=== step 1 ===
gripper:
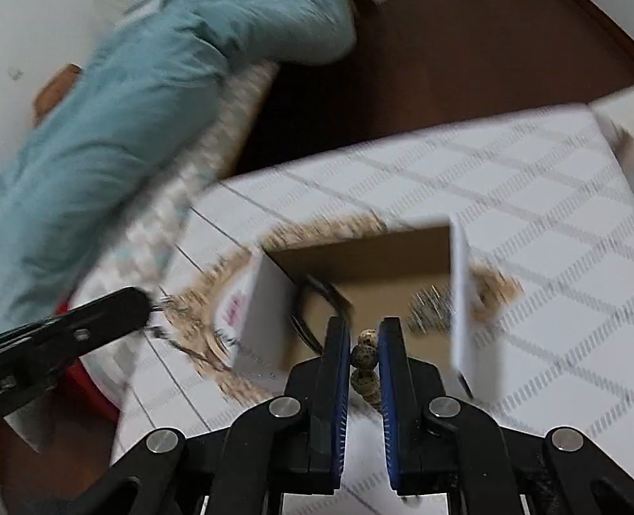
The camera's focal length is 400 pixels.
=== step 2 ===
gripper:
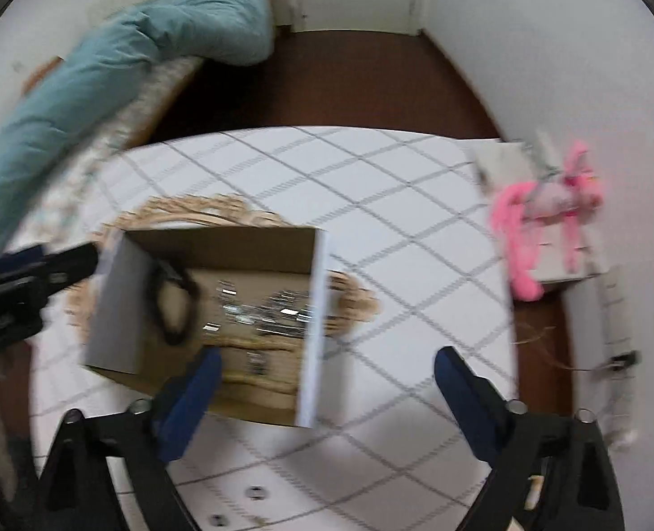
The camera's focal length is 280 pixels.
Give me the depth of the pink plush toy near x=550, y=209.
Approximately 19.4 in.
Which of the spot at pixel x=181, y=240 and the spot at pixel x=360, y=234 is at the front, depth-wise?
The spot at pixel x=181, y=240.
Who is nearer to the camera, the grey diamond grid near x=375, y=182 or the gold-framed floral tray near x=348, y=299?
The gold-framed floral tray.
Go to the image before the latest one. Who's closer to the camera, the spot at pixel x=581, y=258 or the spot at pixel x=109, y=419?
The spot at pixel x=581, y=258.
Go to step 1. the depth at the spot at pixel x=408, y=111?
Approximately 48.1 in.
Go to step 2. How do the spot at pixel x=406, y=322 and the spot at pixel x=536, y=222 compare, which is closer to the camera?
The spot at pixel x=406, y=322.
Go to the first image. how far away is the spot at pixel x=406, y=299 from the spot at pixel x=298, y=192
Approximately 8.5 in.
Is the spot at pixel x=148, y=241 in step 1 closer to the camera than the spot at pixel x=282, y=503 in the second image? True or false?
False.
